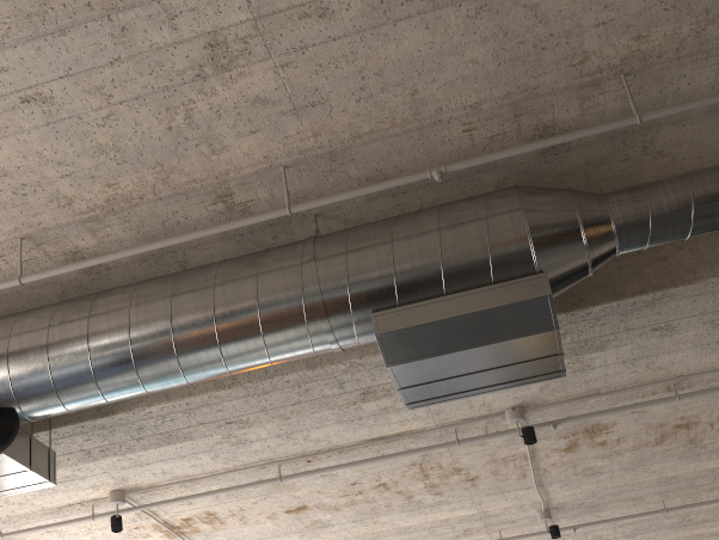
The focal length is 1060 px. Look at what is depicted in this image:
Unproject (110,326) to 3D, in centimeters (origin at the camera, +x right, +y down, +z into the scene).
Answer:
(-99, 23, 416)

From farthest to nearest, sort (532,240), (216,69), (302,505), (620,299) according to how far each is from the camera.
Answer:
(302,505), (620,299), (532,240), (216,69)

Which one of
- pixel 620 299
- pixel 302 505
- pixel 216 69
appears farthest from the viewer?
pixel 302 505

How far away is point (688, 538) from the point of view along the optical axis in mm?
9772

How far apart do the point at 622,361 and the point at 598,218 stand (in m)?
2.14

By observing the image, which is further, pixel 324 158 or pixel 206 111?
pixel 324 158

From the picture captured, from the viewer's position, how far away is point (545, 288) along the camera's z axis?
12.9 ft

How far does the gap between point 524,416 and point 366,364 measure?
2086mm

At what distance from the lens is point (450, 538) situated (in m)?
8.72

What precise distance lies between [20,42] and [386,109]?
1.33 metres

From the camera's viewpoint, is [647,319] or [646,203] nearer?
[646,203]

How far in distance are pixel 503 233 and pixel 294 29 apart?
1.10 m

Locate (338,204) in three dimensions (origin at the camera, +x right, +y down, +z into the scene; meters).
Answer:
(-0.09, -0.27, 4.42)

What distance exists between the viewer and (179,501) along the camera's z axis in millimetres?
6698

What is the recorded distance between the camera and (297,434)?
245 inches

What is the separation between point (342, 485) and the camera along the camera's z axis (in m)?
7.16

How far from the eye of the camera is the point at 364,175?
14.0 ft

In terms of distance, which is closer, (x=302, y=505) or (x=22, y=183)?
(x=22, y=183)

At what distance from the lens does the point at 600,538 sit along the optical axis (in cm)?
936

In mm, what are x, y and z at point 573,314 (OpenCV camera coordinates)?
(898, 191, 4556)

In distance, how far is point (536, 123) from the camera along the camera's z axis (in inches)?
163

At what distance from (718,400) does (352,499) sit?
8.22 ft

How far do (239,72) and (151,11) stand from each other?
1.37ft
